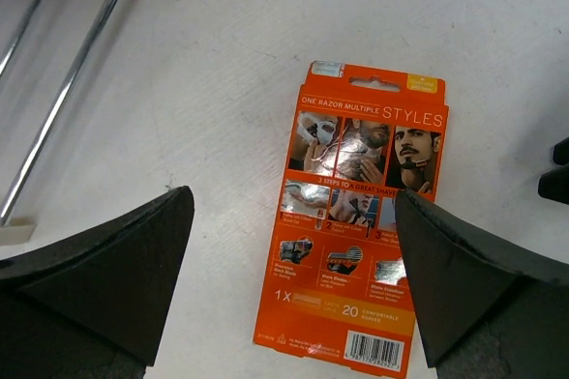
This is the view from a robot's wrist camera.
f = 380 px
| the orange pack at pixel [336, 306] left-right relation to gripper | Right. |
